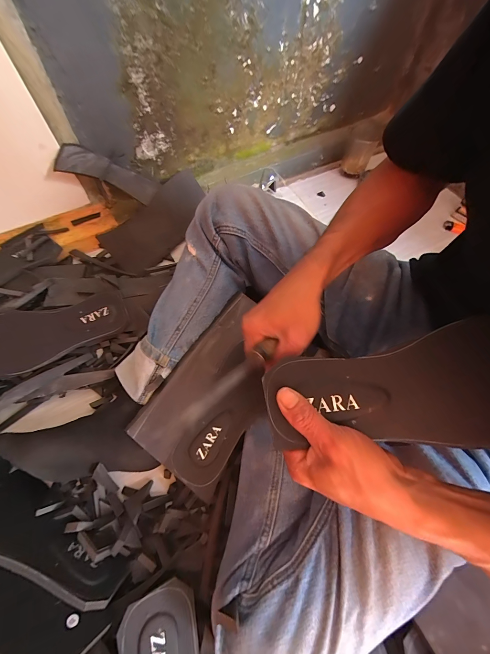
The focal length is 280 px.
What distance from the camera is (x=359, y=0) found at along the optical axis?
0.527m

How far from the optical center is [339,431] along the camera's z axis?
21.3 cm

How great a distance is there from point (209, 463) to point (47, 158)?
0.567 meters

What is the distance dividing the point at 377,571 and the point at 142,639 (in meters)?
0.244

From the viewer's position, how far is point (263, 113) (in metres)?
0.605

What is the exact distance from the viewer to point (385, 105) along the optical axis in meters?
0.748

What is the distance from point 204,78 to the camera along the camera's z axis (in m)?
0.504

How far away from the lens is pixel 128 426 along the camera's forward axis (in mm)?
376

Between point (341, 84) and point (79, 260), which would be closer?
point (79, 260)

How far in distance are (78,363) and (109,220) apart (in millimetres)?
318

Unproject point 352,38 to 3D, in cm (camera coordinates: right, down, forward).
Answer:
(22.3, -59.9, 57.5)

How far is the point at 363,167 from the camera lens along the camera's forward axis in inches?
27.79

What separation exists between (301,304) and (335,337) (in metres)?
0.150

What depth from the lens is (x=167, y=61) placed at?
1.512ft

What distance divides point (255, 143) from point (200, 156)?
14.3 centimetres

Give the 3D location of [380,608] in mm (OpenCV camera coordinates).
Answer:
(124, 257, 252)

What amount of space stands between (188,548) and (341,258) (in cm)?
39.3

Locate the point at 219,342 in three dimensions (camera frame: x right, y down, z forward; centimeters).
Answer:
(-3.8, 2.3, 41.4)

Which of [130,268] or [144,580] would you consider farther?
[130,268]

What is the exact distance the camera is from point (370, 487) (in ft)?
0.636

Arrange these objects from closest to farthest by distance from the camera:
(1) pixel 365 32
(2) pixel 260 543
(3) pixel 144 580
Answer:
1. (2) pixel 260 543
2. (3) pixel 144 580
3. (1) pixel 365 32

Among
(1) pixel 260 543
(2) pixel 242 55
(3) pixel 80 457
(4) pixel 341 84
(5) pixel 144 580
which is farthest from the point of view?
(4) pixel 341 84

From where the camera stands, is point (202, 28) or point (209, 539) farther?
point (202, 28)
